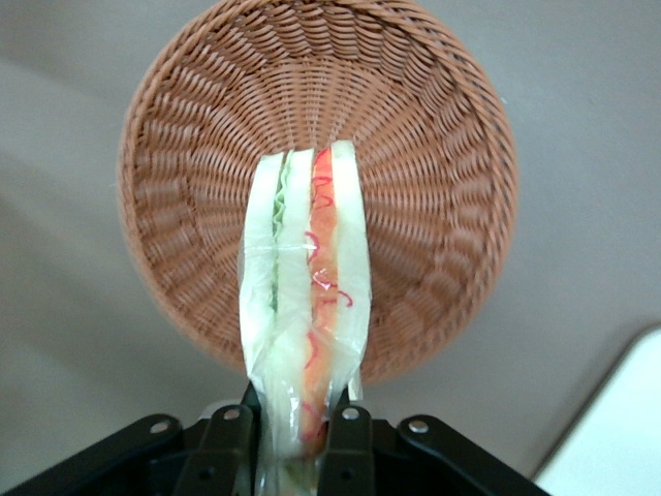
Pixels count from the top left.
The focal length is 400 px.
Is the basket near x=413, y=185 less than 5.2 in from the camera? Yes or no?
No.
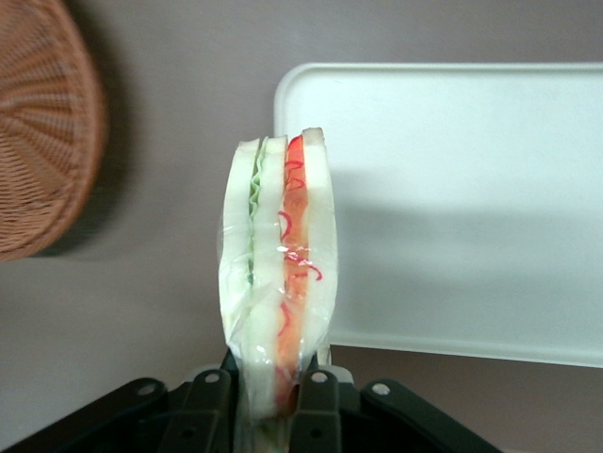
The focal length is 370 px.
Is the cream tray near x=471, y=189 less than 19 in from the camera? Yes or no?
Yes.
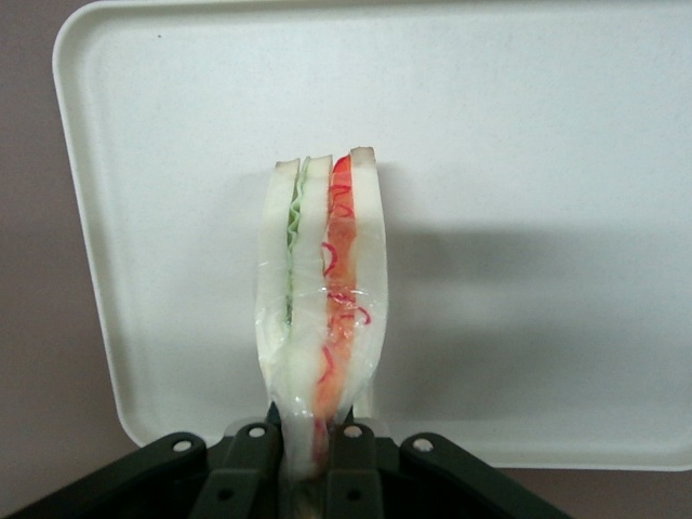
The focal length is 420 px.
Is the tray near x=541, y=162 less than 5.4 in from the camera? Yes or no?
No.
